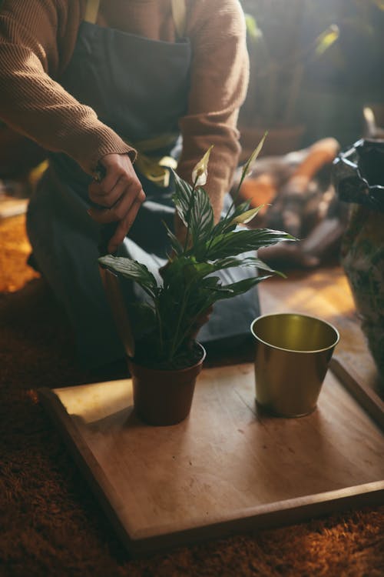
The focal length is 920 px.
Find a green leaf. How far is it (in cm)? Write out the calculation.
Position in the image: (244, 241)
Edges: (207, 251), (290, 235)
Apparent size = sqrt((290 - 207)^2 + (251 - 235)^2) = 85 px
True size ≈ 11.7 cm
Depth = focal length * true size / apparent size = 920 * 11.7 / 85 = 126.6 cm
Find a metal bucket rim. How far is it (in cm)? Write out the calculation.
Position in the image: (300, 315)
Edges: (250, 325), (339, 338)
Apparent size = sqrt((339 - 250)^2 + (338 - 325)^2) = 90 px
True size ≈ 13.7 cm
Depth = focal length * true size / apparent size = 920 * 13.7 / 90 = 140.0 cm
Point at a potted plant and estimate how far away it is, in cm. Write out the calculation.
Position in the image: (187, 294)
Edges: (143, 418), (263, 139)
Apparent size = sqrt((263 - 143)^2 + (418 - 139)^2) = 304 px
True size ≈ 43.0 cm
Depth = focal length * true size / apparent size = 920 * 43.0 / 304 = 130.1 cm
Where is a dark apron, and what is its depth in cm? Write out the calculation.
Position in the image: (64, 200)
Edges: (114, 359), (121, 31)
Apparent size = sqrt((121 - 114)^2 + (359 - 31)^2) = 328 px
True size ≈ 56.1 cm
Depth = focal length * true size / apparent size = 920 * 56.1 / 328 = 157.4 cm
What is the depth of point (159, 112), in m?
1.59
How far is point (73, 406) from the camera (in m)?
1.38
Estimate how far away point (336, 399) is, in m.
1.46
